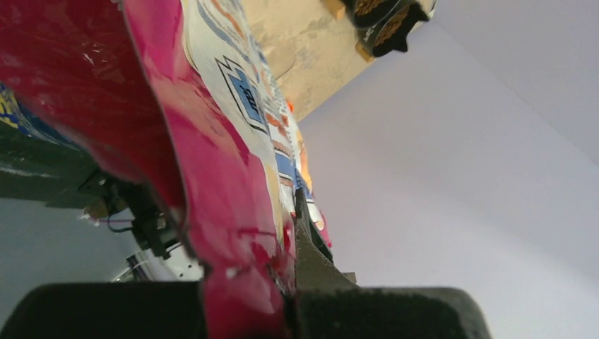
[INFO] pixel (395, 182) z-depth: 75.8 centimeters
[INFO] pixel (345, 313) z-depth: 3.2 centimeters
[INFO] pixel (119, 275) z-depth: 85.5 centimeters
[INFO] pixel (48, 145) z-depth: 37.0 centimeters
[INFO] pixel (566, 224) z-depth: 68.2 centimeters
